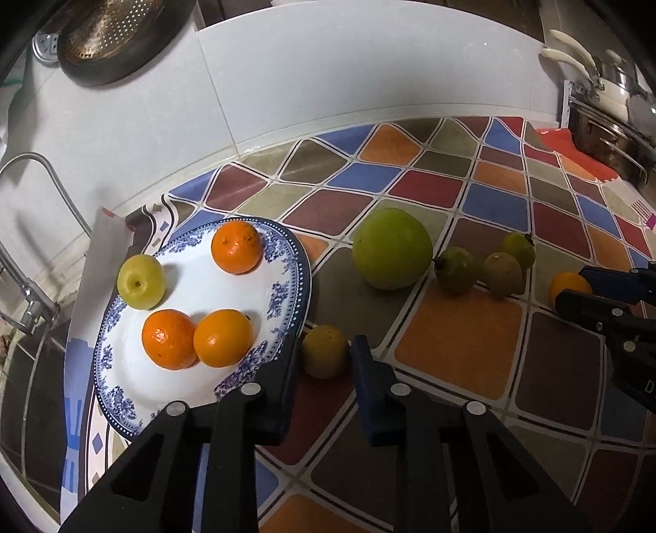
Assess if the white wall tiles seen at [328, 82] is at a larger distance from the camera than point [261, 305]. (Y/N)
Y

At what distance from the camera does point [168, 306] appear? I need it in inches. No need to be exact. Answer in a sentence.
The depth of point [168, 306] is 7 in.

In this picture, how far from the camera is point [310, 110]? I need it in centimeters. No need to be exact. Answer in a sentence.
The distance from the camera to point [310, 110] is 29 cm.

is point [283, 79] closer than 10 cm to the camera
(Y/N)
N

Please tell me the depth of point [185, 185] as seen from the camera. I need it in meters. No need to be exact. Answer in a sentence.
Along the camera's viewing axis, point [185, 185] is 0.29 m out.

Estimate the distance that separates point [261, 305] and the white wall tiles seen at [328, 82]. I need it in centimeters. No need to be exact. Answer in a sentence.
Measured point to point, point [261, 305] and the white wall tiles seen at [328, 82] are 30 cm apart.

